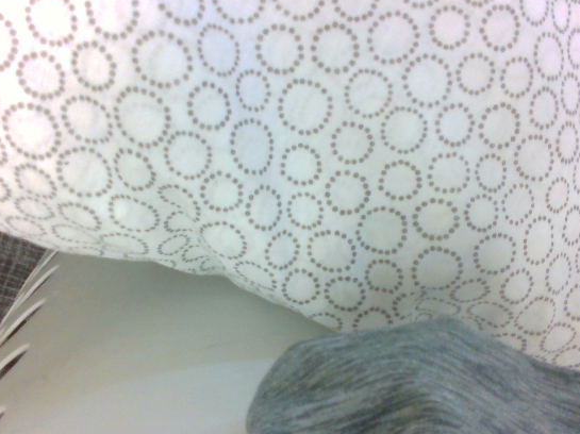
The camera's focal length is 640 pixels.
Q: Checking: how far is point (217, 52) from my camera right now? Measure in mm. Leave out the unit.
A: 163
Q: Checking: how far is point (399, 216) from my camera right now? Measure in mm. Leave out the unit.
A: 187
Q: Checking: how far is the bed cover seen at (284, 134) from my camera right now? Measure in mm. Leave out the unit.
A: 174
Q: Checking: how far is point (200, 33) from my camera right now? Measure in mm. Leave out the unit.
A: 160
Q: Checking: how far is point (368, 315) from my camera right now? Measure in mm. Leave out the unit.
A: 196
Q: Checking: how far is point (59, 120) from my camera right now? Measure in mm. Leave out the unit.
A: 161
Q: From where this photo was taken, how far away is point (361, 78)? Measure in mm. Leave out the unit.
A: 172
Q: I'd like to know the distance between point (217, 52) and the bed cover seen at (284, 134). Measure in mm. Leave out the unit.
A: 28
